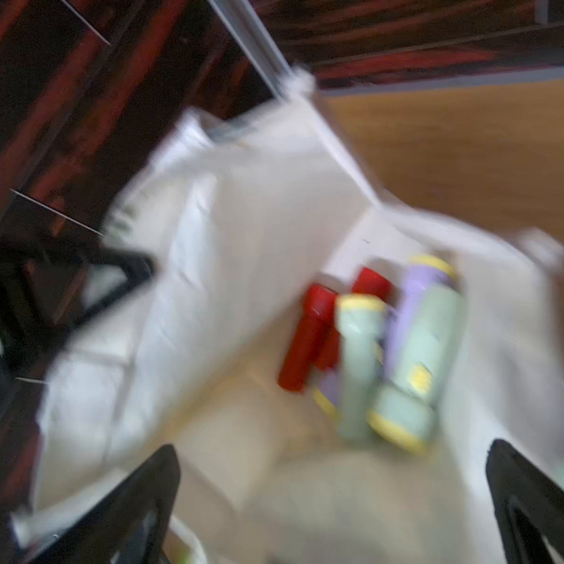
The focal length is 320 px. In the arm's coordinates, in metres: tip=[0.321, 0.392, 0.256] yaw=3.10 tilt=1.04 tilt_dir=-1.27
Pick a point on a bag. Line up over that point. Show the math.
Bag: pixel (253, 206)
Spot straight below the gripper: (461, 463)
Gap right in the picture ≈ -0.082 m
Gap up in the picture ≈ 0.152 m
Picture right, in the arm's axes = (cos(yaw), sin(yaw)) = (cos(3.10), sin(3.10)) = (-0.999, 0.042)
Picture up, in the arm's axes = (-sin(yaw), cos(yaw)) = (-0.042, -0.999)
Move = gap right * picture right + gap up * picture up = -0.082 * (-0.999, 0.042) + 0.152 * (-0.042, -0.999) = (0.076, -0.155) m
Target = tip + move = (0.321, 0.392) + (0.076, -0.155) = (0.397, 0.237) m
Distance to move = sqrt(0.076^2 + (-0.155)^2) = 0.173 m
Lined up before the move (within 0.02 m)? 0.173 >= 0.02, so no
